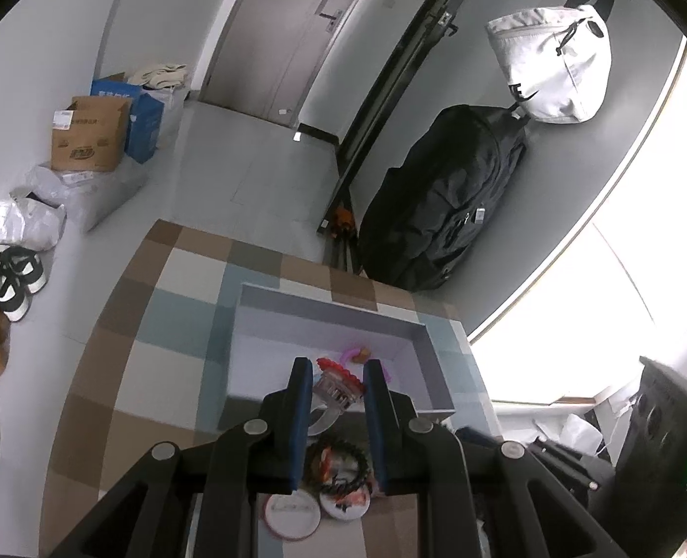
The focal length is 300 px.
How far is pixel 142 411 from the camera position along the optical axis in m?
0.167

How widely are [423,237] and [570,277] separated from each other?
0.303 m

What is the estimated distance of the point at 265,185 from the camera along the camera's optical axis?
1.378 metres

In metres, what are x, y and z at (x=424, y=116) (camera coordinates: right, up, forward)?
(0.290, 0.585, 0.955)

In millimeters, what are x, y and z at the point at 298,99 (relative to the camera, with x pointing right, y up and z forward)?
(-338, 1411, 2075)

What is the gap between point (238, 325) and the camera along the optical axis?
9.81 inches

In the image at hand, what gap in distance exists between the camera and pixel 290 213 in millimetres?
1291

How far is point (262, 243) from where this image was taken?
1.056 m

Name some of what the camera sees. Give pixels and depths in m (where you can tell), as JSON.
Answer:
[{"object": "checked desk", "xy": [158, 333], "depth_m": 0.217}, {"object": "red-topped clear ring", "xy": [336, 388]}]

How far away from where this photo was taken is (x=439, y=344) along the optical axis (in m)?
0.380

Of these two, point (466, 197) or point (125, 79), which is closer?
point (466, 197)

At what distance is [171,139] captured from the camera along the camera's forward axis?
128.5cm

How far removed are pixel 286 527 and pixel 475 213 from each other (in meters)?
0.544

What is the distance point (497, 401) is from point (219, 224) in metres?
1.130

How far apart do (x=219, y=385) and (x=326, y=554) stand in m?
0.155

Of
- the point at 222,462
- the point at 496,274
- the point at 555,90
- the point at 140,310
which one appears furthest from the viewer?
the point at 496,274

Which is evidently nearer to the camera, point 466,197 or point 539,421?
point 466,197

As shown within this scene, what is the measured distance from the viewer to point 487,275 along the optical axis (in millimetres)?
539
